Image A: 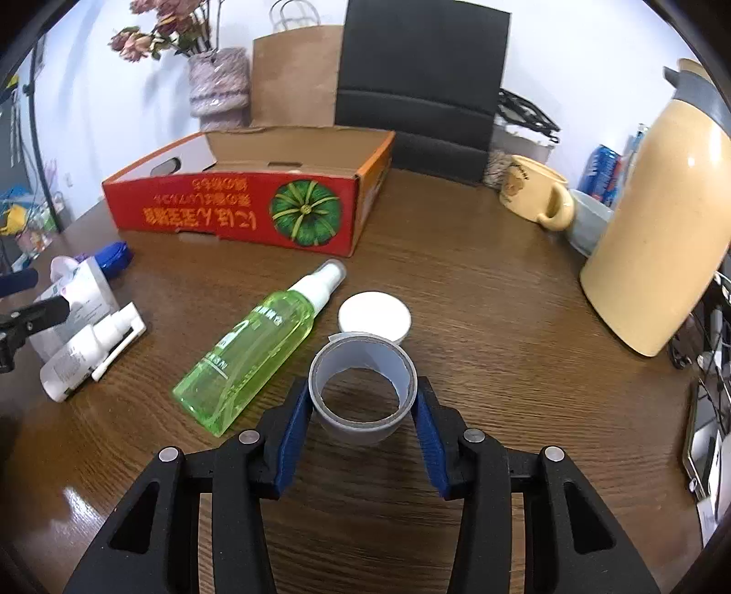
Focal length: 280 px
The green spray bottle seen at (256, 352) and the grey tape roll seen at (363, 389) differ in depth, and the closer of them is the green spray bottle.
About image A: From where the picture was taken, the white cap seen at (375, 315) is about 16.0cm away.
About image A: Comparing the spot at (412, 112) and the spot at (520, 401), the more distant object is the spot at (412, 112).
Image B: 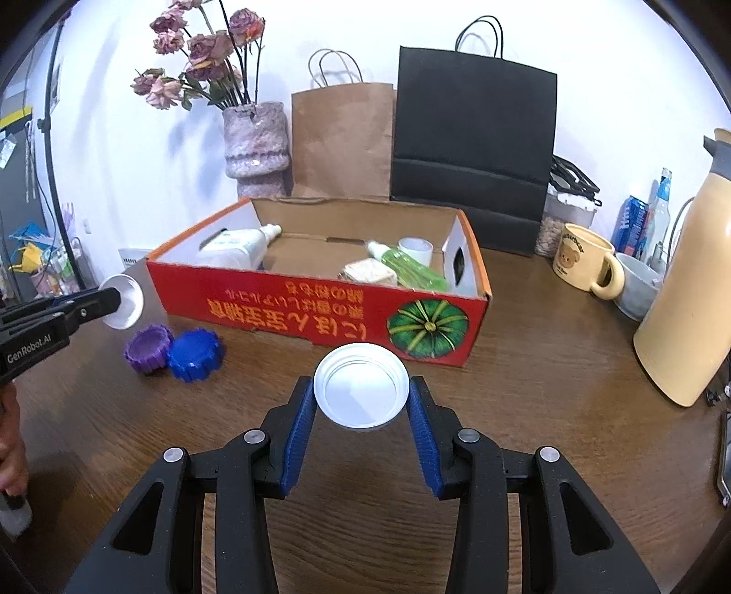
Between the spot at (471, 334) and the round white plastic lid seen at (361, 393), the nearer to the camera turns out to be the round white plastic lid seen at (361, 393).
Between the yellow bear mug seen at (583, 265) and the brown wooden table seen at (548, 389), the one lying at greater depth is the yellow bear mug.
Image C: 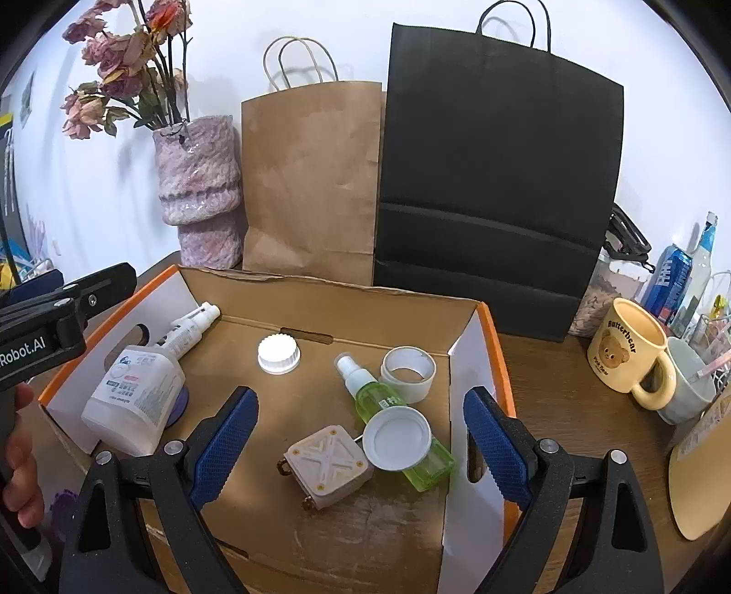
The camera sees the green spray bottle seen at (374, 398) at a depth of 18.9cm.
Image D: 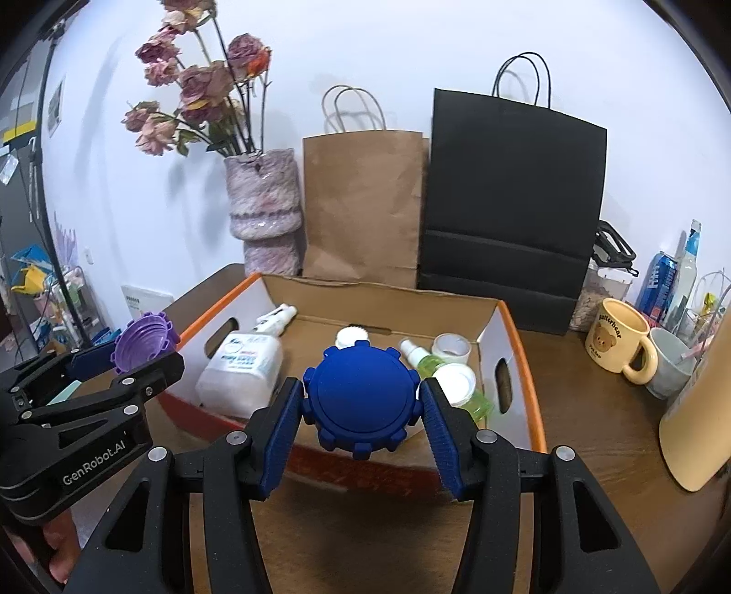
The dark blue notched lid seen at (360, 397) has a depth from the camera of 10.9cm.
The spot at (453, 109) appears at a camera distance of 27.1cm.
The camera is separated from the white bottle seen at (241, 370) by 22.1cm.
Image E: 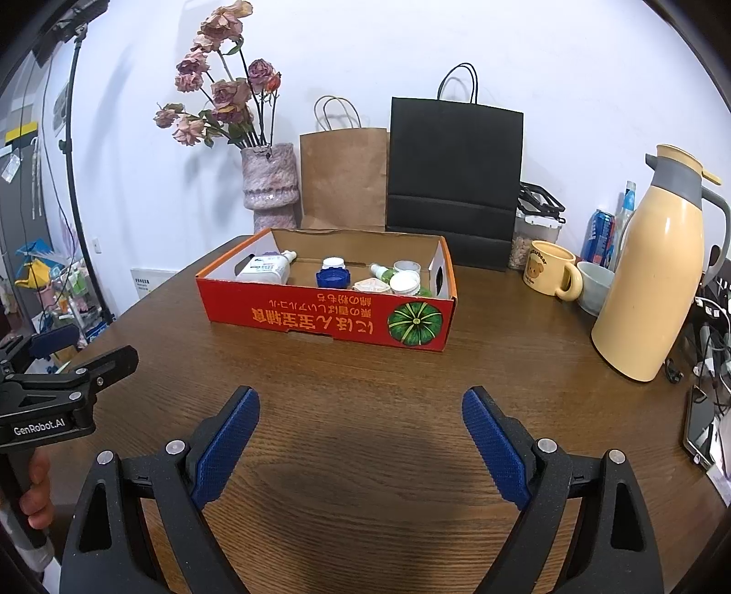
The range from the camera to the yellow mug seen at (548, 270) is 40.8cm.
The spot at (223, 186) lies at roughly 68.0cm from the camera.
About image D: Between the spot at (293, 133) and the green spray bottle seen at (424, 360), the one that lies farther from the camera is the spot at (293, 133).
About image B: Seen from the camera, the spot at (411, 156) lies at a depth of 37.7cm.
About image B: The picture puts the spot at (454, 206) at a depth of 40.1cm.
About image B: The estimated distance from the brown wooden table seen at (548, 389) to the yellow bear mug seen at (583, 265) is 23.9cm.
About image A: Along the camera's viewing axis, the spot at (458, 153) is 36.8cm out.
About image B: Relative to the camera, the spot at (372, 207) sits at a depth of 37.1cm.
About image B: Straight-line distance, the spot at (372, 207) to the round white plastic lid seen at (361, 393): 31.4cm.
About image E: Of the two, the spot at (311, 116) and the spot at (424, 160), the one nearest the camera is the spot at (424, 160).
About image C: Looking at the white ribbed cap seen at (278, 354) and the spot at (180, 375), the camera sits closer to the spot at (180, 375).
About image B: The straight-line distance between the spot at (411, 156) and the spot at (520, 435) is 39.0cm.
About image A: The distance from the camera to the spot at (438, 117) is 34.0cm.
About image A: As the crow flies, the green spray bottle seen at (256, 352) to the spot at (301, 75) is 50.2cm.
